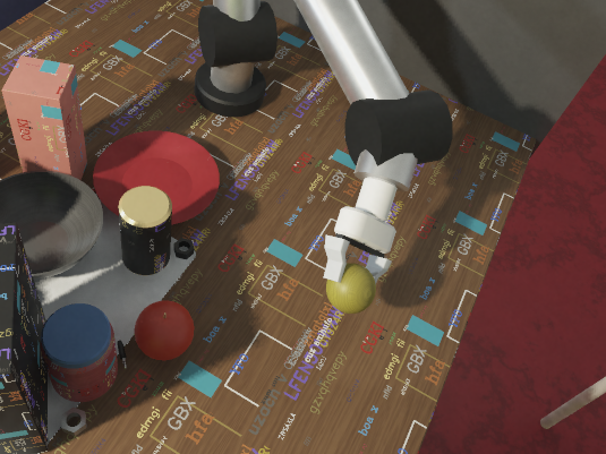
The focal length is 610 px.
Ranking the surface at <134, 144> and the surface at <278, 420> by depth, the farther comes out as the surface at <134, 144>.
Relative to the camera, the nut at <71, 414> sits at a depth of 700 mm.
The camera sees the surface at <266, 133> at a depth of 1039 mm.
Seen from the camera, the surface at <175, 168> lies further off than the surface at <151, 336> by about 224 mm.
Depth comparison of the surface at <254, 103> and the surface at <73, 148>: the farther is the surface at <254, 103>.
